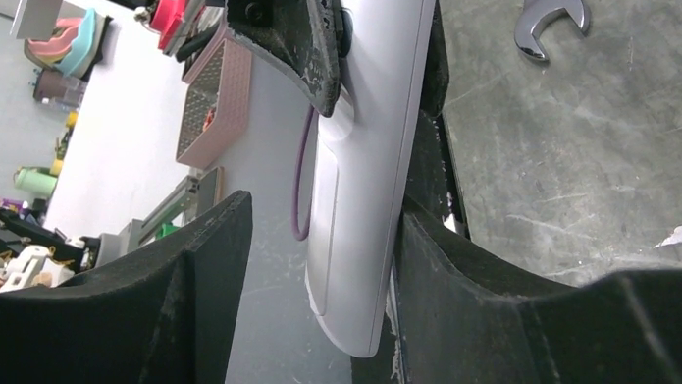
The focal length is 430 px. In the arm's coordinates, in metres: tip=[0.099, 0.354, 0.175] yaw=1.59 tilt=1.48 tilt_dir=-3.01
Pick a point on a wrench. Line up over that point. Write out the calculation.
Wrench: pixel (550, 1)
Spot straight below the gripper: (556, 278)
Gap right in the image ≈ 0.052 m
Gap up in the image ≈ 0.170 m
Image right, in the arm's axes = (cos(yaw), sin(yaw)) = (cos(1.59), sin(1.59)) = (-0.019, 1.000)
Image up, in the arm's axes = (-sin(yaw), cos(yaw)) = (-1.000, -0.019)
Move = gap right × image right + gap up × image up = 0.052 × (-0.019, 1.000) + 0.170 × (-1.000, -0.019) = (-0.171, 0.049) m
New position = tip + move = (0.099, 0.354) + (-0.171, 0.049) = (-0.072, 0.403) m
Length of the move = √((-0.171)² + 0.049²) = 0.178 m
Lined up before the move (within 0.02 m)? 0.178 ≥ 0.02, so no
